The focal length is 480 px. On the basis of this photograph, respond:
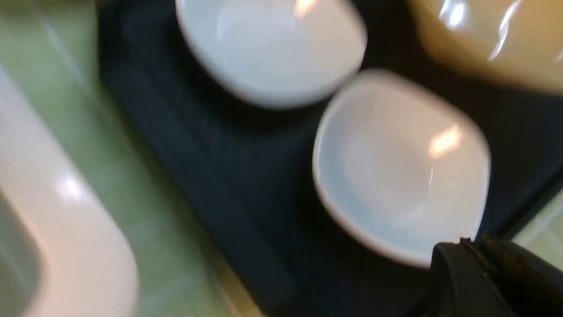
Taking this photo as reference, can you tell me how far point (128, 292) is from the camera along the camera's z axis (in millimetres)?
135

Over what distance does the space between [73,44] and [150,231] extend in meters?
0.134

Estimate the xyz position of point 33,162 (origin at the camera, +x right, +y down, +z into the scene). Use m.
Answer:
(-0.071, 0.001, 0.141)

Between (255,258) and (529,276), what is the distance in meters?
0.187

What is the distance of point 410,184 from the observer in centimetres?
33.3

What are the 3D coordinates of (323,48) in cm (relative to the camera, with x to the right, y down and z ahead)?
(3.1, -8.1, 35.5)

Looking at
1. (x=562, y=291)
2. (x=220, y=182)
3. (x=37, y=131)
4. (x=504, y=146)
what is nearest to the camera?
(x=562, y=291)

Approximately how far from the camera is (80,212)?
0.138 m

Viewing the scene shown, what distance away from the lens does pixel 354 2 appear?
39.9 cm

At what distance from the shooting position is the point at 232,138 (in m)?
0.314

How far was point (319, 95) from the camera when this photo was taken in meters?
0.344

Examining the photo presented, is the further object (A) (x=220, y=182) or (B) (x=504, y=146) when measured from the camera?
(B) (x=504, y=146)

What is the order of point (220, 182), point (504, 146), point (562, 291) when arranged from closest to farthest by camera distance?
point (562, 291)
point (220, 182)
point (504, 146)

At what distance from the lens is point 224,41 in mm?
341

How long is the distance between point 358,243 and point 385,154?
6.9cm

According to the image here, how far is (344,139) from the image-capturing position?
1.082ft

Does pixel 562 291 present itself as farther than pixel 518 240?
No

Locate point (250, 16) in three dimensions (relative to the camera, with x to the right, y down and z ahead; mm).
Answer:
(-23, -105, 358)

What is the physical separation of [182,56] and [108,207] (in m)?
0.114

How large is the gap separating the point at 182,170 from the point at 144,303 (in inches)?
2.93

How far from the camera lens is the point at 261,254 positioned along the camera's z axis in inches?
10.66

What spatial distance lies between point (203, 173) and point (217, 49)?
0.099 metres
